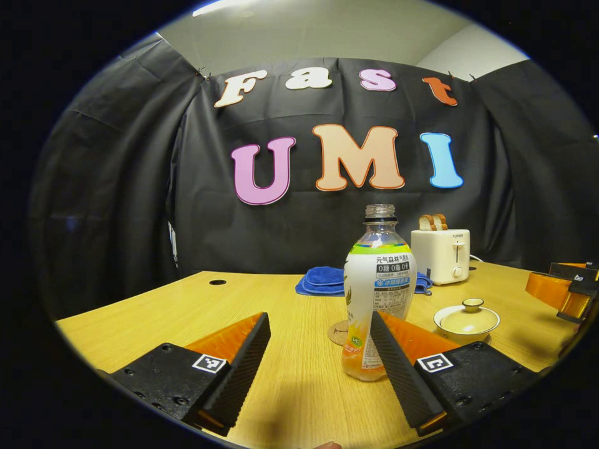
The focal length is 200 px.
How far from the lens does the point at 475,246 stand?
61.6 cm

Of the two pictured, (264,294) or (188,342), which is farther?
(264,294)

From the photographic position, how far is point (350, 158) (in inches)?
26.71

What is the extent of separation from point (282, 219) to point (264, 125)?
45.4 centimetres

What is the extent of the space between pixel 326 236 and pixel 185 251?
54.2cm

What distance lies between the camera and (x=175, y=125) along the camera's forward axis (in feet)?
2.03

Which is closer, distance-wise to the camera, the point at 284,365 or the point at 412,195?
the point at 284,365

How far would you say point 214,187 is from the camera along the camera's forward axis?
0.71 meters

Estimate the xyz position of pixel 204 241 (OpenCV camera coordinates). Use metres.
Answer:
(-0.373, 0.073, 0.714)

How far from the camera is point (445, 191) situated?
0.64 metres

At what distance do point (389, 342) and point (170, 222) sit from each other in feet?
2.64

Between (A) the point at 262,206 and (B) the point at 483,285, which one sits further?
(A) the point at 262,206

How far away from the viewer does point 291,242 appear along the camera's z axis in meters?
0.71

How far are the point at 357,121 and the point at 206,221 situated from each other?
2.423ft

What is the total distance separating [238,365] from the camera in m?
0.07

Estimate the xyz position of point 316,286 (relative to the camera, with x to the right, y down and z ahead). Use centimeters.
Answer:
(3.7, 16.7, 45.1)

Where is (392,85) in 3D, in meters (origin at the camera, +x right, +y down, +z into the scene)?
(0.428, -0.789, 0.667)

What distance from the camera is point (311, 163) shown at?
0.70 meters

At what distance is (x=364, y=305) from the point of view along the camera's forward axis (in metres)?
0.13

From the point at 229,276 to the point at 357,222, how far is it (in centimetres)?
48.1

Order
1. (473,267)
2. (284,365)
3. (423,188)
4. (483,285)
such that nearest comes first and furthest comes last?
(284,365)
(483,285)
(473,267)
(423,188)

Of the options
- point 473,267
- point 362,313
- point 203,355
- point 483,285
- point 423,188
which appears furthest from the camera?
point 423,188

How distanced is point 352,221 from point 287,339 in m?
0.53
